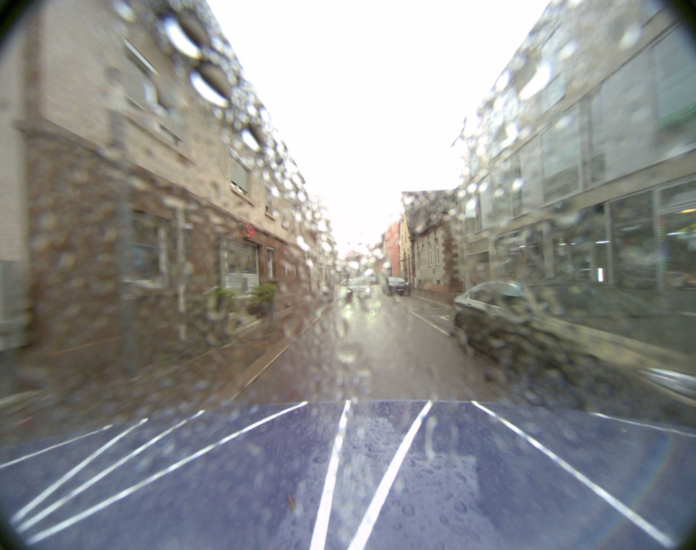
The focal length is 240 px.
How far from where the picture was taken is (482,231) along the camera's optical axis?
13157 mm

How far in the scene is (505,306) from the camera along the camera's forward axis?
160 inches

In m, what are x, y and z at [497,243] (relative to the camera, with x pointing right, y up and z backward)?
(6.54, 1.49, -10.81)

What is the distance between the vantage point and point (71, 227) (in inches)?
132

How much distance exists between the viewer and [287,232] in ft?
44.5

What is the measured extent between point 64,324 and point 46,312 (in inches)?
9.7

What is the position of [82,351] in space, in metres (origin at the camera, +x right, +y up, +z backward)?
(-3.71, -1.03, -3.40)

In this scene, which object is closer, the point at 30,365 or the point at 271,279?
the point at 30,365

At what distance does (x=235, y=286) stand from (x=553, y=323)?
825 cm

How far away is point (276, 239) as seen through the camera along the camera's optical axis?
1153 cm

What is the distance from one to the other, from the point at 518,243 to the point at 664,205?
189 inches

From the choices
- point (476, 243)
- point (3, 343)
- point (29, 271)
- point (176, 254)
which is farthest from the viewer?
point (476, 243)

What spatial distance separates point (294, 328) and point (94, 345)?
16.1ft

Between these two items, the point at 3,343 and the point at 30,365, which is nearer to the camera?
the point at 3,343

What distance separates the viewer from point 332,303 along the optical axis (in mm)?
15705

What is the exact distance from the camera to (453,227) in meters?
18.3

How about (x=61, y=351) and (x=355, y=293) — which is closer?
(x=61, y=351)

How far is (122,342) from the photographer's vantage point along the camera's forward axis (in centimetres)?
348

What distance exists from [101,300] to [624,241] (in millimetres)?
10838

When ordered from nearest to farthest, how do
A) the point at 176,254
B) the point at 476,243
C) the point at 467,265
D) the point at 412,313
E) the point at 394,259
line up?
the point at 176,254, the point at 412,313, the point at 476,243, the point at 467,265, the point at 394,259

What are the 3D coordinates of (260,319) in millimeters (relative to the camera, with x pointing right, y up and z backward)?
(-2983, -1396, -8222)

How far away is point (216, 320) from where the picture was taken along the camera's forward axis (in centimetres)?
538

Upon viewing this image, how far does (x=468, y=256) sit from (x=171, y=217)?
14675 millimetres
